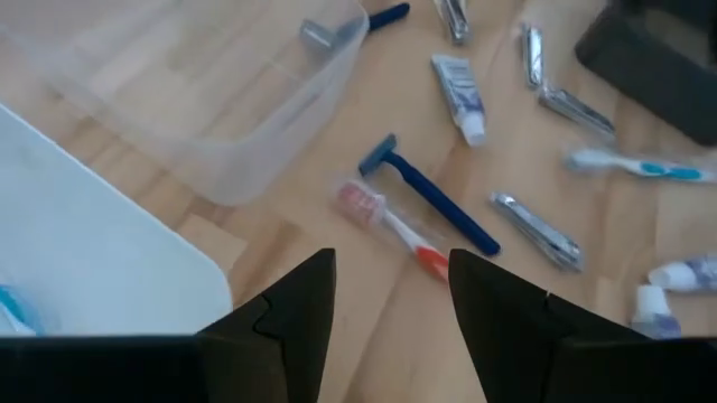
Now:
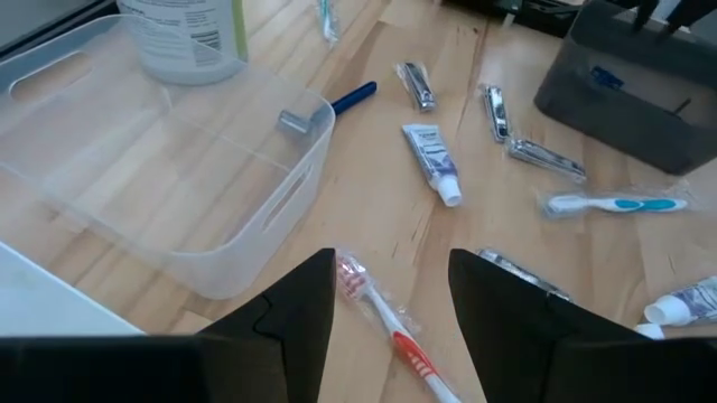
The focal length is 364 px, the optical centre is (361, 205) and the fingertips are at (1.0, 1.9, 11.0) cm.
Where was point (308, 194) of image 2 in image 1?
[325, 111]
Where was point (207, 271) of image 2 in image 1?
[216, 172]
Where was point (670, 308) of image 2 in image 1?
[677, 274]
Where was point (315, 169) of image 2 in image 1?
[334, 87]
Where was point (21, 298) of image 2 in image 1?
[28, 173]
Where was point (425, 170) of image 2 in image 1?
[450, 104]
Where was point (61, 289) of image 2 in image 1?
[73, 167]
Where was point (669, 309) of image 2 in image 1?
[675, 275]
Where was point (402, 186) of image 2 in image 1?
[425, 117]
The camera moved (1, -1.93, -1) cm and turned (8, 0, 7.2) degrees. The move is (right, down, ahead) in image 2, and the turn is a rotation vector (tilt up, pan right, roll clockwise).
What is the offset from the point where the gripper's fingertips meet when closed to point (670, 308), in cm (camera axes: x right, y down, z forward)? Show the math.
In image 1: (677, 274)
Lens distortion: small
Without the rotation = (677, 274) rotated by (-8, 0, -7.2) degrees = (696, 286)
Disparity in x = 696 − 670 = 26 px
Pixels from centre = 696 − 361 = 335 px
Depth = (focal length × move right − pixels from centre × move ahead) ÷ disparity = (364 × 1 − 335 × (-1)) ÷ 26 = (364 − (-335)) ÷ 26 = 699 ÷ 26 = 26.9 cm
Right of the camera ≈ 23.2 cm
Down from the camera ≈ 7.7 cm
Offset = (right, down, depth) − fingertips = (23.2, 7.7, 26.9) − (1.0, 1.9, 11.0) = (22.2, 5.8, 15.9) cm
Would closing now pinch that exact spot? no
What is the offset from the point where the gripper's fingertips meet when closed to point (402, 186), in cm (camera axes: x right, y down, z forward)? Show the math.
In image 1: (425, 117)
Lens distortion: small
Without the rotation = (425, 117) rotated by (-8, 0, -7.2) degrees = (415, 162)
Disparity in y = 162 − 186 = -24 px
Pixels from centre = 162 − 205 = -43 px
Depth = (focal length × move down − pixels from centre × move ahead) ÷ disparity = (364 × (-1.93) − (-43) × (-1)) ÷ (-24) = (-702.52 − 43) ÷ (-24) = -745.52 ÷ (-24) = 31.1 cm
Right of the camera = (x − centre x) × depth ÷ focal length = (402 − 361) × 31.1 ÷ 364 = 3.5 cm
Down from the camera = (y − centre y) × depth ÷ focal length = (186 − 205) × 31.1 ÷ 364 = -1.6 cm
Offset = (right, down, depth) − fingertips = (3.5, -1.6, 31.1) − (1.0, 1.9, 11.0) = (2.5, -3.5, 20.1) cm
Would closing now pinch that exact spot? no
